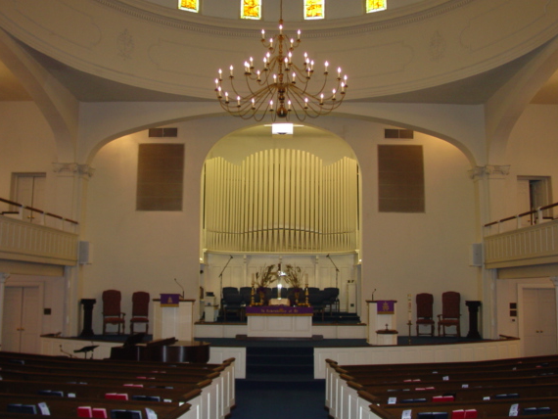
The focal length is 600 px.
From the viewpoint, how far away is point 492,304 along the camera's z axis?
46.2 feet

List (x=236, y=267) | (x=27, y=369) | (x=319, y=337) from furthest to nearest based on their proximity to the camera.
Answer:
(x=236, y=267)
(x=319, y=337)
(x=27, y=369)

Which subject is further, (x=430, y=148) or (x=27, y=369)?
(x=430, y=148)

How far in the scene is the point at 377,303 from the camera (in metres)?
13.1

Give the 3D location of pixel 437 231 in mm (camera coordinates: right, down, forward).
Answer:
(4220, 587, 16013)

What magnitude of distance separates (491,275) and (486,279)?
0.54 feet

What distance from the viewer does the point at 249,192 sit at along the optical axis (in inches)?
707

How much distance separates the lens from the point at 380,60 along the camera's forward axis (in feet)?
46.8

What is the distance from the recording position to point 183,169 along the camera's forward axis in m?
16.2

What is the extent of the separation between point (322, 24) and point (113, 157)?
21.6 ft

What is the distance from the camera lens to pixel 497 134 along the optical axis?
14.2m

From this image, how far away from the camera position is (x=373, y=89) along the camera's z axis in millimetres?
14261

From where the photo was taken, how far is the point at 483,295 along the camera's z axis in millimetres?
14302

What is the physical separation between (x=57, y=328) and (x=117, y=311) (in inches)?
63.1

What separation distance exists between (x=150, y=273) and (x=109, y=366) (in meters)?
8.31

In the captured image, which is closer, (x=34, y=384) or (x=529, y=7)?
(x=34, y=384)

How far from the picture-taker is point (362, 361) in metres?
11.9

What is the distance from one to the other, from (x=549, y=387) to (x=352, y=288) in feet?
39.1

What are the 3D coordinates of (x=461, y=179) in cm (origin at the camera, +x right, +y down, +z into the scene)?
(493, -81, 1618)

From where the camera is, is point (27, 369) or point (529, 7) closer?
point (27, 369)

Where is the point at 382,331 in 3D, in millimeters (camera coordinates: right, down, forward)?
(2166, 2555, 12595)

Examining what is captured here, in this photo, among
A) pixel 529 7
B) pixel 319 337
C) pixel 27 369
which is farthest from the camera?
pixel 319 337

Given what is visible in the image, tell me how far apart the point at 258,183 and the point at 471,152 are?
247 inches
